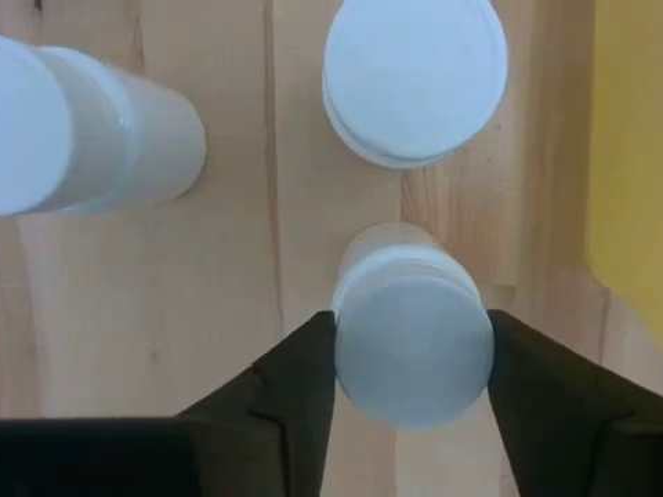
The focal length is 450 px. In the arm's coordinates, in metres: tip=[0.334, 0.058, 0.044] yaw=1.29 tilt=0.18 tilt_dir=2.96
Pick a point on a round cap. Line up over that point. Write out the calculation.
Round cap: pixel (416, 50)
Spot straight below the gripper: (410, 326)
Offset right in the image ≈ 0.000 m
Offset up in the image ≈ 0.059 m
Image right, in the arm's axes = (cos(yaw), sin(yaw)) = (cos(1.29), sin(1.29)) = (0.277, 0.961)
Image up, in the arm's axes = (-sin(yaw), cos(yaw)) = (-0.961, 0.277)
Move = offset right × image right + offset up × image up = 0.000 × (0.277, 0.961) + 0.059 × (-0.961, 0.277) = (-0.057, 0.016) m
Goal = tip + move = (0.334, 0.058) + (-0.057, 0.016) = (0.277, 0.074) m
Distance to move = √((-0.057)² + 0.016²) = 0.059 m
Lined up to begin with (within 0.02 m)? 0.059 ≥ 0.02, so no
